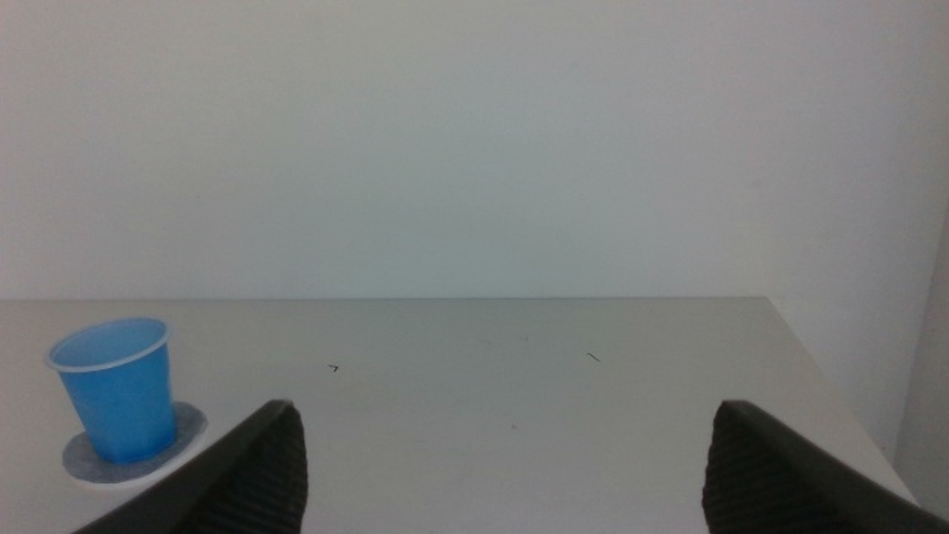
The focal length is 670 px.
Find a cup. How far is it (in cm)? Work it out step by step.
Pixel: (117, 386)
Opposite edges: (103, 324), (137, 461)
Span in the image = sqrt((137 - 103)^2 + (461 - 324)^2) = 141 px
True span: about 9.2 cm
Depth = focal length * true span / span in the image = 670 * 9.2 / 141 = 43.7 cm
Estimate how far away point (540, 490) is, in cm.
39.3
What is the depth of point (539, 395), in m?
0.489
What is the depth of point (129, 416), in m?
0.415
